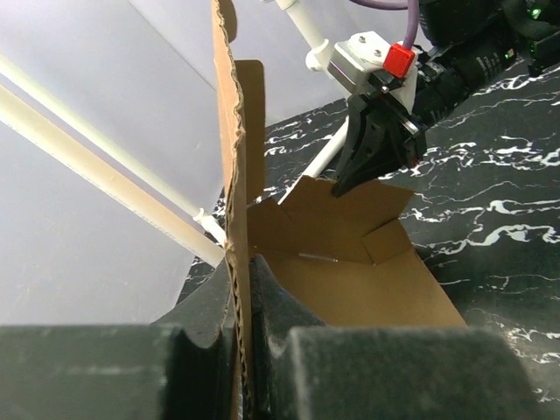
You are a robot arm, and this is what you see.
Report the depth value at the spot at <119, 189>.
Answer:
37.1 centimetres
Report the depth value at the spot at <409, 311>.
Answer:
44.2 centimetres
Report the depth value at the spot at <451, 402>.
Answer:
3.0 centimetres
